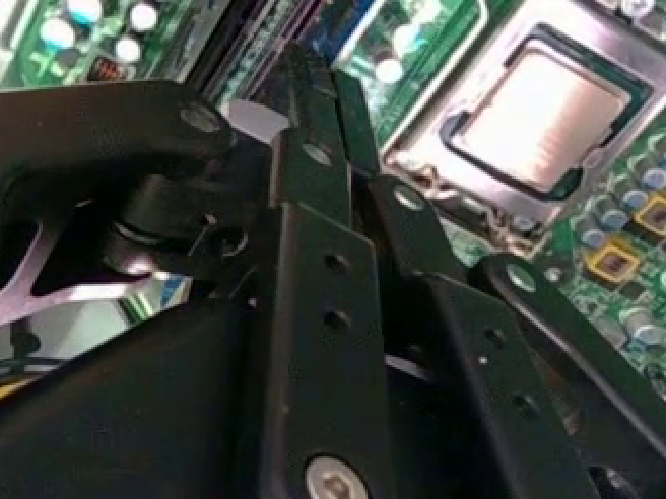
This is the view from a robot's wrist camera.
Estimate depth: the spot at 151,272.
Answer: 117 millimetres.
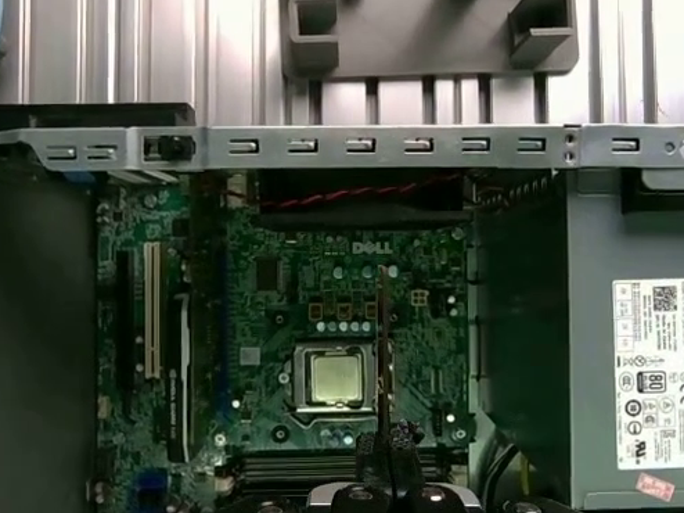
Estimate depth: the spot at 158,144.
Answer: 206 millimetres.
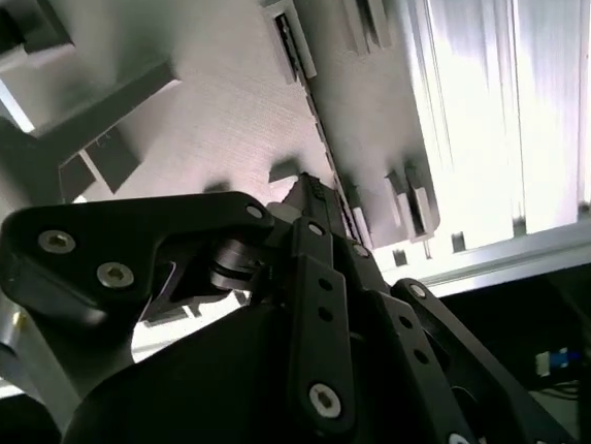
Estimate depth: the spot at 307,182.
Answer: 163 millimetres.
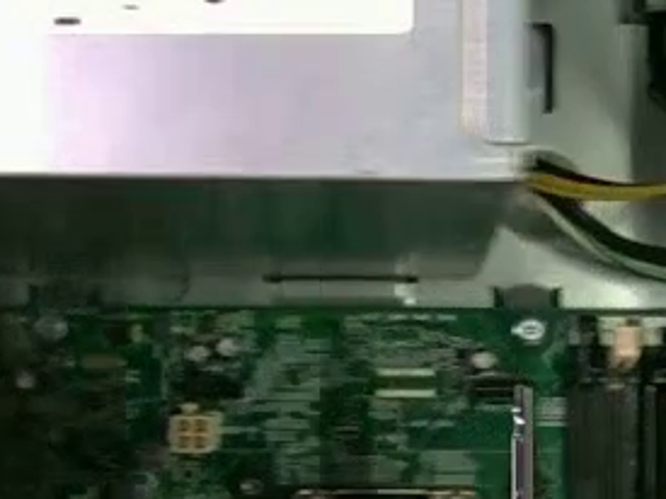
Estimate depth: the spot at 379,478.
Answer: 262 millimetres.
